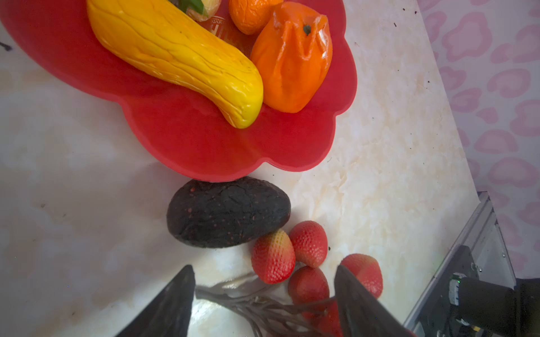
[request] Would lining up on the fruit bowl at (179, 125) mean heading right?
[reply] no
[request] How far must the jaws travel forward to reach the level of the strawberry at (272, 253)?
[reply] ~39 millimeters
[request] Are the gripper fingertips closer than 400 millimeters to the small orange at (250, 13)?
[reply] yes
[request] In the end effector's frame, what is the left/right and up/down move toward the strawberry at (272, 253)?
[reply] 8 millimeters to the right / 31 millimeters down
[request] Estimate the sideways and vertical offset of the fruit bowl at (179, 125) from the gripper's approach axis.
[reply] 56 millimeters to the left / 54 millimeters up
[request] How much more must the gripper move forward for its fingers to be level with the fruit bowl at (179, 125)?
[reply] ~66 millimeters
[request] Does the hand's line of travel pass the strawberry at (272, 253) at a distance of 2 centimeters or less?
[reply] no
